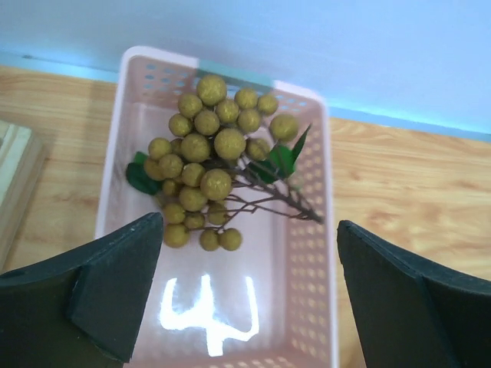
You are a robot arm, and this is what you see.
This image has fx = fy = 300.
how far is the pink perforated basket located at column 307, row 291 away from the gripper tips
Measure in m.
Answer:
Roughly 0.198 m.
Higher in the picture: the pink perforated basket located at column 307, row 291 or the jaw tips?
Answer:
The jaw tips.
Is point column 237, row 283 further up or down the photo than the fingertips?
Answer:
Down.
